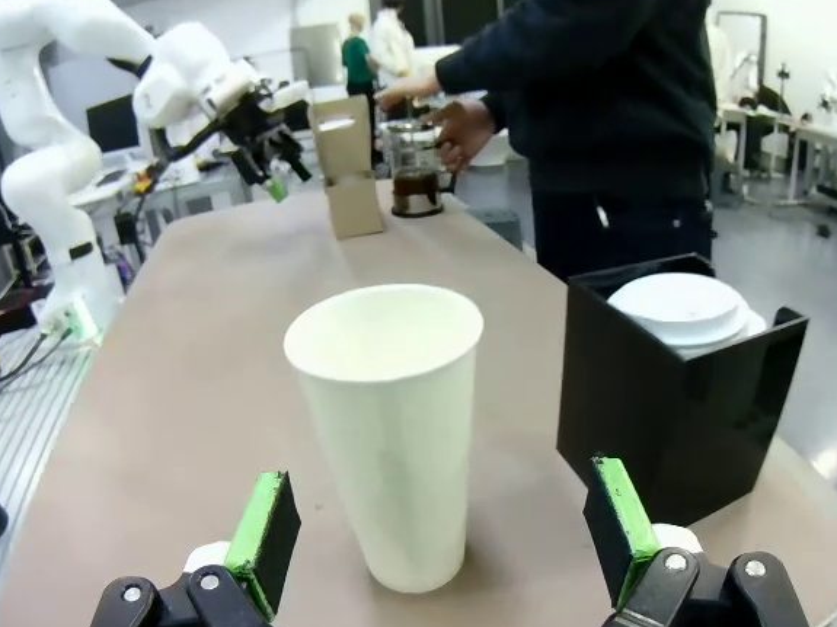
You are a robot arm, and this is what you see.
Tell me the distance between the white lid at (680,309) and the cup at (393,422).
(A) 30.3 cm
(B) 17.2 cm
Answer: B
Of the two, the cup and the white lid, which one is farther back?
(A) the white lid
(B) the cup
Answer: A
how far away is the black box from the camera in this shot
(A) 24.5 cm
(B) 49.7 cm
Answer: A
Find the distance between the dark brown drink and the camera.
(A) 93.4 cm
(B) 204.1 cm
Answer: A
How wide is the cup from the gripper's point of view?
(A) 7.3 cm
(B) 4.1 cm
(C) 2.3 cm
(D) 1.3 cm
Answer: A
